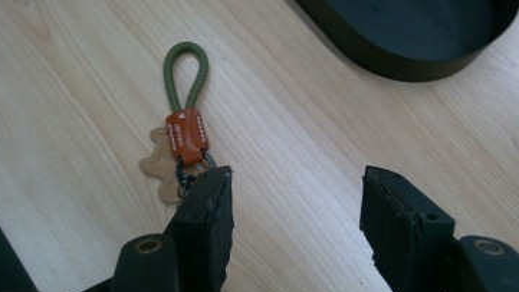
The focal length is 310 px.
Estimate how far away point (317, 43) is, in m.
0.255
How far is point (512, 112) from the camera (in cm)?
24.4
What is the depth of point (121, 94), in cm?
24.0
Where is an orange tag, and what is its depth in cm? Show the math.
Position in the image: (183, 121)
Endpoints: (169, 143), (205, 132)
Apparent span = √((205 − 169)² + (143 − 132)²) = 38 px
True span ≈ 2.6 cm
Distance = focal length × true span / apparent span = 310 × 2.6 / 38 = 21.2 cm
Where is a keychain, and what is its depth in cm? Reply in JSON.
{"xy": [178, 160], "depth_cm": 21.3}
